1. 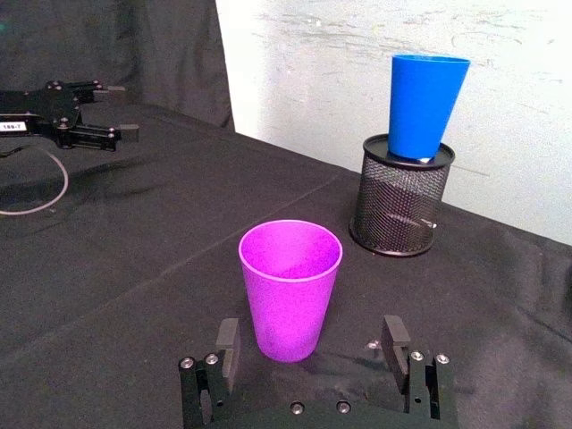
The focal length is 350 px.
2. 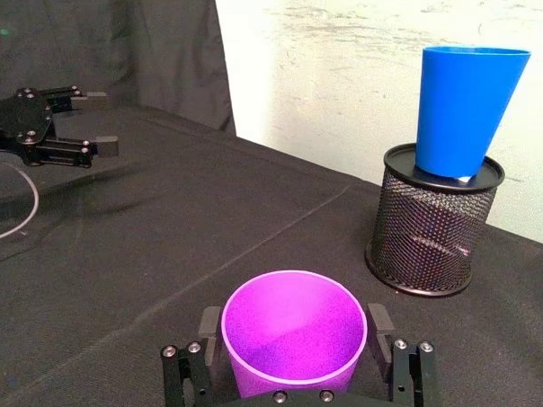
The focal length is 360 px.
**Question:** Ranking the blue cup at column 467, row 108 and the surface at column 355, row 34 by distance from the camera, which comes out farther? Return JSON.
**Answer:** {"result": "surface at column 355, row 34"}

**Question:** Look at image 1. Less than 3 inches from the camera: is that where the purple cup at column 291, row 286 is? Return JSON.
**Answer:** {"result": false}

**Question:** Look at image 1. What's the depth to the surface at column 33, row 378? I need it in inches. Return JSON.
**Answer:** {"result_in": 8.8}

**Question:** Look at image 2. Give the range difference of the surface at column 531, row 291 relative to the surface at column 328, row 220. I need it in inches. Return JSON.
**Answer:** {"result_in": -3.8}

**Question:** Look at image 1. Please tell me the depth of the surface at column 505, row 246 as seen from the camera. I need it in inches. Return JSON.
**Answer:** {"result_in": 14.3}

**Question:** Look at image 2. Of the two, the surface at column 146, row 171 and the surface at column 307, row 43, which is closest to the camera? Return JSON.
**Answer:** {"result": "surface at column 146, row 171"}

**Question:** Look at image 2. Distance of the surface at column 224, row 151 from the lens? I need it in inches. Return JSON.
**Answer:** {"result_in": 22.0}

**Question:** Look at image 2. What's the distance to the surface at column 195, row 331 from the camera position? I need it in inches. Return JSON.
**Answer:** {"result_in": 9.9}

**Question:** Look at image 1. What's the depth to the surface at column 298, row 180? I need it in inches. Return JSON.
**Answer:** {"result_in": 19.4}

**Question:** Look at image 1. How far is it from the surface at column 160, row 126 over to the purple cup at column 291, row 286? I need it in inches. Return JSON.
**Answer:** {"result_in": 23.6}

